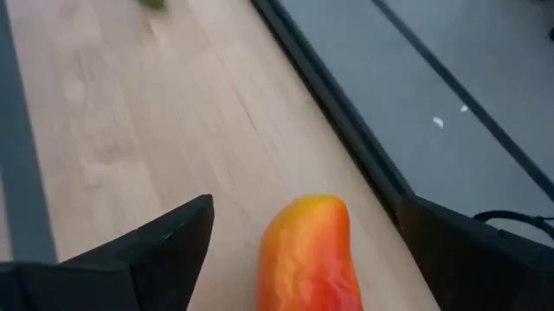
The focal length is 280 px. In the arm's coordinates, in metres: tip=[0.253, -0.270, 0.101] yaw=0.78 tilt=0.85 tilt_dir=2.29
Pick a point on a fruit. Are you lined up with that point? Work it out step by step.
Fruit: pixel (312, 254)
Where the gripper would land if lowered vertically: (288, 237)
Gap right in the image ≈ 0.012 m
Gap up in the image ≈ -0.011 m
Image right, in the arm's axes = (cos(yaw), sin(yaw)) = (cos(0.78), sin(0.78)) = (0.711, 0.703)
Image up, in the arm's axes = (-sin(yaw), cos(yaw)) = (-0.703, 0.711)
Move = gap right × image right + gap up × image up = 0.012 × (0.711, 0.703) + (-0.011) × (-0.703, 0.711) = (0.016, 0.001) m
Goal = tip + move = (0.253, -0.270) + (0.016, 0.001) = (0.269, -0.269) m
Distance to move = √(0.016² + 0.001²) = 0.016 m
Lined up (within 0.02 m)? 0.016 < 0.02, so yes
